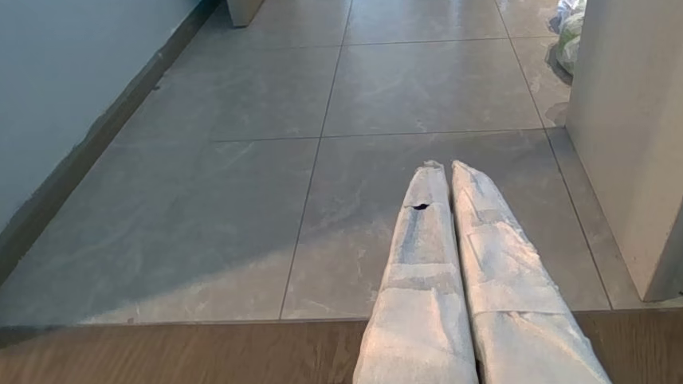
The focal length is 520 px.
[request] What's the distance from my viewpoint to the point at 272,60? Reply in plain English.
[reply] The camera's distance to the point at 272,60 comes out to 188.2 cm.
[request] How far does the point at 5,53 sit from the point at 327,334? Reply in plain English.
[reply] Between the point at 327,334 and the point at 5,53, the distance is 92.7 cm.
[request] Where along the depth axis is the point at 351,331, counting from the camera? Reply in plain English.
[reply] The picture puts the point at 351,331 at a depth of 93.3 cm.
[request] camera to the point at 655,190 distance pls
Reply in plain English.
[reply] Relative to the camera, the point at 655,190 sits at a depth of 82.1 cm.
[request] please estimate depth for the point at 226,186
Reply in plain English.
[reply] The point at 226,186 appears at a camera distance of 132.7 cm.
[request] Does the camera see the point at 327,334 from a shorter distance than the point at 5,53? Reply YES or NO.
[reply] YES
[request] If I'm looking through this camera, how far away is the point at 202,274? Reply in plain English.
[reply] The z-distance from the camera to the point at 202,274 is 109.3 cm.
